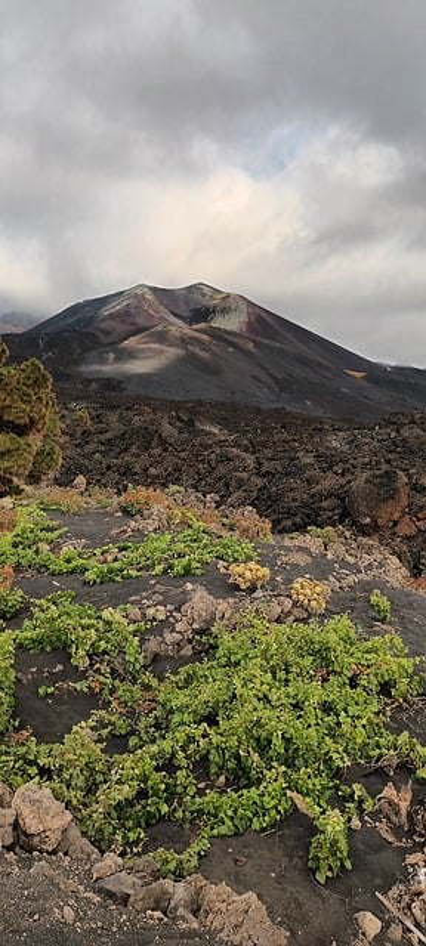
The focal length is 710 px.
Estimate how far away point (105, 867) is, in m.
4.707
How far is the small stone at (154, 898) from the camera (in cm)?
438.7
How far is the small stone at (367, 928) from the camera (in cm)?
449.6
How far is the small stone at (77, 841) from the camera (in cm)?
494.1
